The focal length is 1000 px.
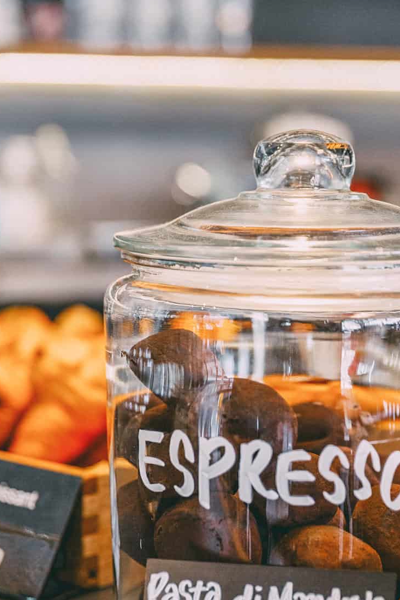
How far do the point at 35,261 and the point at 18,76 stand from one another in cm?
56

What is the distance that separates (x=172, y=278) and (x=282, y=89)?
278 centimetres

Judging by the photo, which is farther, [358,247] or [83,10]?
[83,10]

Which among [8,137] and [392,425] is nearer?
[392,425]

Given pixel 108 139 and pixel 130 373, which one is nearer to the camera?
pixel 130 373

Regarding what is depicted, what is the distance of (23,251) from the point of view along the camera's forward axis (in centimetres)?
291

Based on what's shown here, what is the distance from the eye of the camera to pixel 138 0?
9.33 feet

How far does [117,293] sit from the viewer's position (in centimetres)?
65

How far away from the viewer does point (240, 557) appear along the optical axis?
1.79 ft

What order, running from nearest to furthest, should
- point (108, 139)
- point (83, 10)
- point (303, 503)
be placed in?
point (303, 503)
point (83, 10)
point (108, 139)

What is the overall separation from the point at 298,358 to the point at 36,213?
2.53 m

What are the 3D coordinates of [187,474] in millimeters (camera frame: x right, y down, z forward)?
(-7, 96, 553)

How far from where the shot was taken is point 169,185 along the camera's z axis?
3413 millimetres

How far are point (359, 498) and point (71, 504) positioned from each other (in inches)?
10.2

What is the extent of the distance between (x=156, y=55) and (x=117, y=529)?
238 cm

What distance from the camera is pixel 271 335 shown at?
575mm

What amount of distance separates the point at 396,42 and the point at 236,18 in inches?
30.0

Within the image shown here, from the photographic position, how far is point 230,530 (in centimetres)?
54

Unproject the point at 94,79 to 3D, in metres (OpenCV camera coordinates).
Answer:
(-0.32, -0.66, 3.01)

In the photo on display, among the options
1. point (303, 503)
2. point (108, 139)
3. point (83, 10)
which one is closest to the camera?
point (303, 503)

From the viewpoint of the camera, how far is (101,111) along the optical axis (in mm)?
3348

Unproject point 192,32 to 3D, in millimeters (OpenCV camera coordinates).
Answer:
(-22, -766, 2867)

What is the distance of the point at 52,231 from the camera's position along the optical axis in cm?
313
